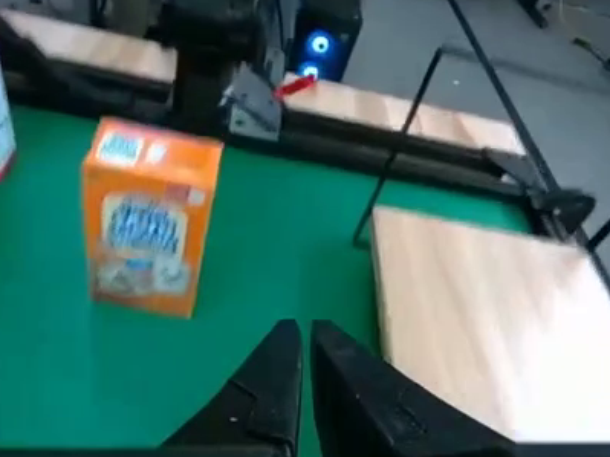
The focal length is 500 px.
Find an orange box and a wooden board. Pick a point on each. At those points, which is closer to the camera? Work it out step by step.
Orange box: pixel (150, 173), depth: about 26.6 cm
Wooden board: pixel (506, 333), depth: about 34.9 cm
Depths: 26.6 < 34.9
Closer: orange box
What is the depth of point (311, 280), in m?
0.40
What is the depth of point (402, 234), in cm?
39.9
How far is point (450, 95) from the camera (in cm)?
249.0
